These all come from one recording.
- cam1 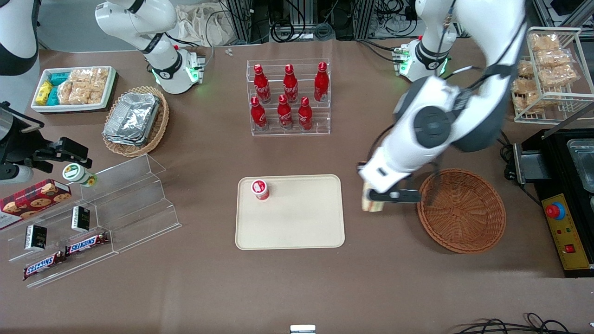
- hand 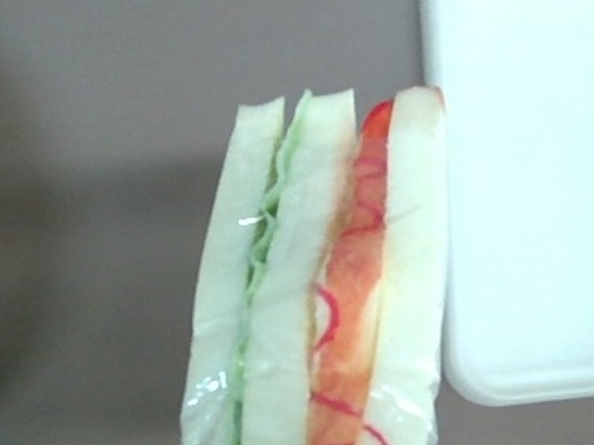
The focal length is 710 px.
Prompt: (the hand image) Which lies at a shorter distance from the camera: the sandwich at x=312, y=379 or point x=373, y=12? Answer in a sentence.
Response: Between the sandwich at x=312, y=379 and point x=373, y=12, the one more in the foreground is the sandwich at x=312, y=379.

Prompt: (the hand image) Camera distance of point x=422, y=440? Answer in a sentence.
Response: The estimated depth of point x=422, y=440 from the camera is 4.6 in.

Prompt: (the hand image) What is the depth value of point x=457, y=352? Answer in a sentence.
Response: Measured from the camera, point x=457, y=352 is 16.3 in away.

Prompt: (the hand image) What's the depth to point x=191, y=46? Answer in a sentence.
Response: The distance between the camera and point x=191, y=46 comes out to 15.7 in.

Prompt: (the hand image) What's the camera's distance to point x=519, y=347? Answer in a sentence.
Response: Measured from the camera, point x=519, y=347 is 16.2 in away.

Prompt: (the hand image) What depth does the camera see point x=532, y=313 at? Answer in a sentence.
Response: Point x=532, y=313 has a depth from the camera of 16.1 in.

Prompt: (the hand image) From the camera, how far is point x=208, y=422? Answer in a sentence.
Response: The camera sees point x=208, y=422 at a depth of 4.9 in.

